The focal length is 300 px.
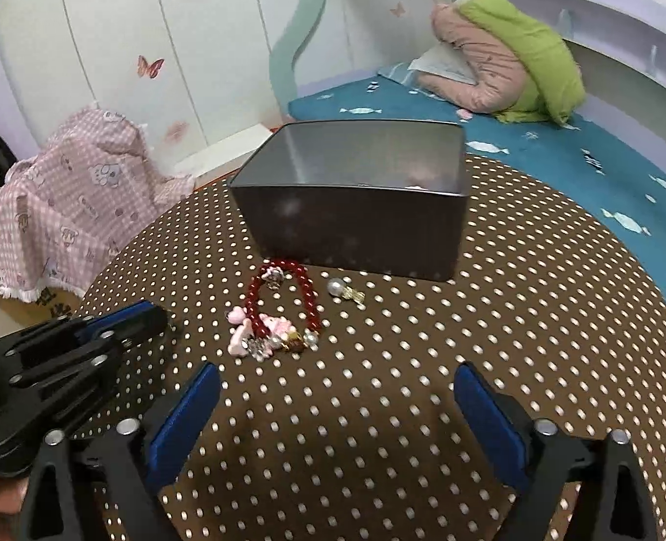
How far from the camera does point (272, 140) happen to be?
21.5cm

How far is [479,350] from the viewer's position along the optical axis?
152mm

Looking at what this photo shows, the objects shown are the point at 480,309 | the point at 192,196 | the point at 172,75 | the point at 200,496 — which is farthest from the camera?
the point at 172,75

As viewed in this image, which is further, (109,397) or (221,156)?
(221,156)

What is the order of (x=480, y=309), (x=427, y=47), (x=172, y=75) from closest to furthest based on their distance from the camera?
(x=480, y=309) < (x=172, y=75) < (x=427, y=47)

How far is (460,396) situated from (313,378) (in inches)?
3.34

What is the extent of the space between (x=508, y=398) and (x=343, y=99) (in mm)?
1367

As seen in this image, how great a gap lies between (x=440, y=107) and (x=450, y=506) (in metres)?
1.25

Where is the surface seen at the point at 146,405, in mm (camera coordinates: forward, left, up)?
(159, 126, -90)

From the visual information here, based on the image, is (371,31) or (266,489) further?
(371,31)

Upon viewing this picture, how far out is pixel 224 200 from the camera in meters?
0.30

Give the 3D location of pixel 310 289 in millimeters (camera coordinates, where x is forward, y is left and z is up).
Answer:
(195, 14, -12)

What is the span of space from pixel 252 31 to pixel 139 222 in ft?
3.06

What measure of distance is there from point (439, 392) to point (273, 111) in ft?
4.78

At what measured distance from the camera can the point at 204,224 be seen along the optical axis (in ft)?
0.89

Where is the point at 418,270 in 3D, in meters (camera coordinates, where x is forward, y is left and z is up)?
(0.183, -0.053, 0.000)

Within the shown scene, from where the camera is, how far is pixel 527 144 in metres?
0.79

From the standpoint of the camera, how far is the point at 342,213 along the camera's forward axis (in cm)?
16.6

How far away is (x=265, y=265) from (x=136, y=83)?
1300 mm

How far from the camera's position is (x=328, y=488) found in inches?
4.65

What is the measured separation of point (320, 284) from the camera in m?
0.20

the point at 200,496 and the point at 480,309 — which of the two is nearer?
the point at 200,496

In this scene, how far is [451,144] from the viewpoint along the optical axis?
17.0 cm
